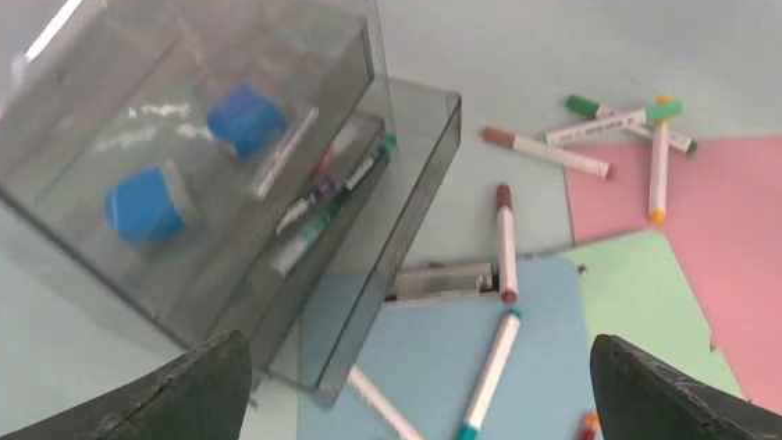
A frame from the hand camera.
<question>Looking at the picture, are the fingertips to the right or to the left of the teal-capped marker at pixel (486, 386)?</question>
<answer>Left.</answer>
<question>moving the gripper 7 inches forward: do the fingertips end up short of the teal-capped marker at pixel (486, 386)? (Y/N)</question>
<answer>N.</answer>
